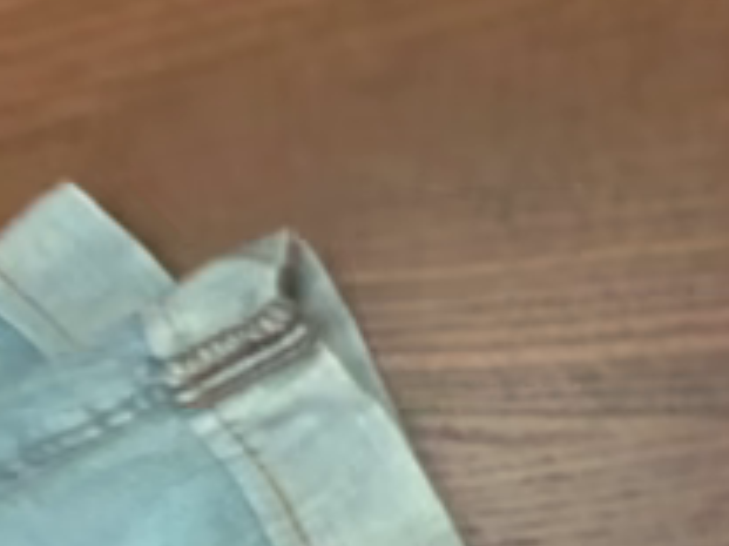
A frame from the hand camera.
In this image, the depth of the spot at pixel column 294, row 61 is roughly 11.5 inches.
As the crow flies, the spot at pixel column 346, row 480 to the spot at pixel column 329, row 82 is 3.9 inches.
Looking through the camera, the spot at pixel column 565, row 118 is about 11.0 inches away.
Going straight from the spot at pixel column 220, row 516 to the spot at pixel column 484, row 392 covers 2.5 inches.
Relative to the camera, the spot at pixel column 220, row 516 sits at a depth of 10.2 inches.
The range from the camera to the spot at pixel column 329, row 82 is 11.4 inches.
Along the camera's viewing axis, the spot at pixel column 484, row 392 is 10.3 inches out.
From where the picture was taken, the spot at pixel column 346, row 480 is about 10.1 inches away.
